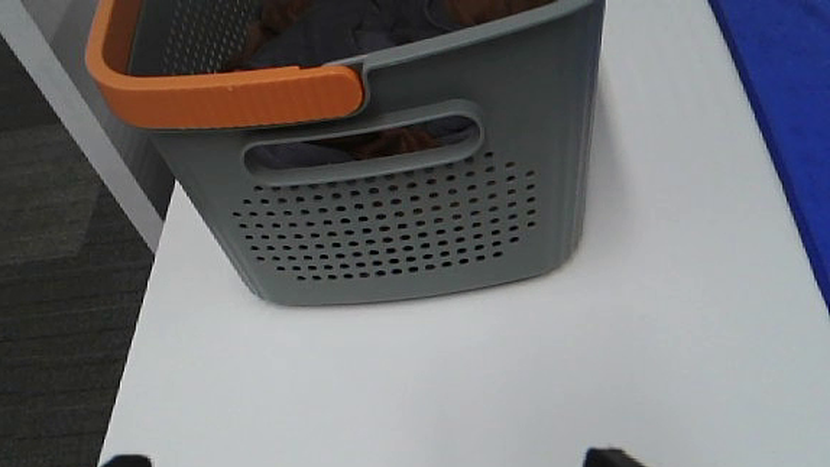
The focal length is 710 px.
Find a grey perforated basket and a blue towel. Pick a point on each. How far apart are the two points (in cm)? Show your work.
Grey perforated basket: at (480, 210), depth ≈ 39.6 cm
Blue towel: at (777, 36), depth ≈ 54.0 cm
Offset in the image plane ≈ 28.7 cm
Depth offset = 54.0 - 39.6 = 14.4 cm
Straight-line distance = √(offset in the image plane² + depth offset²) = √(28.7² + 14.4²) = 32.1 cm
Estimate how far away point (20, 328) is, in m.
1.533
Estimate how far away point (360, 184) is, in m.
0.376
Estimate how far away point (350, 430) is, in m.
0.424
